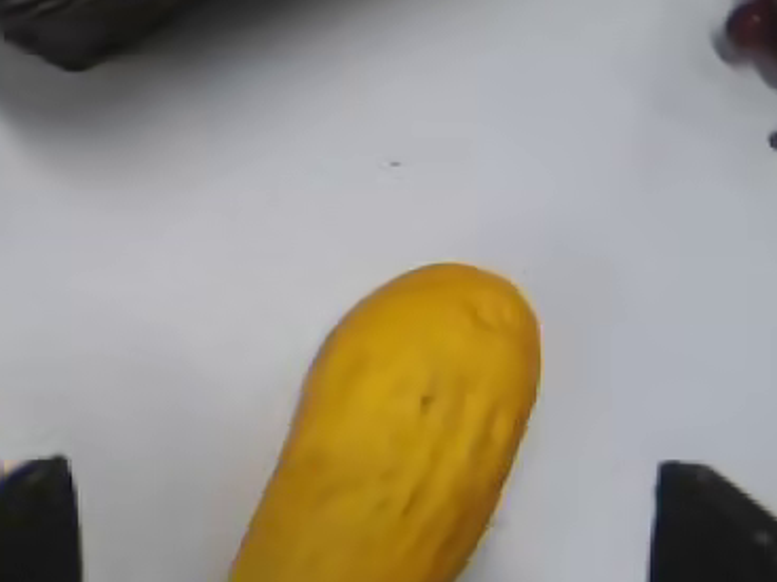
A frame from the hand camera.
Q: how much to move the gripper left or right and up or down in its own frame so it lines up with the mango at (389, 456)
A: Right by 7 millimeters, then down by 59 millimeters.
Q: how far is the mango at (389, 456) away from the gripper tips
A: Approximately 131 millimeters.
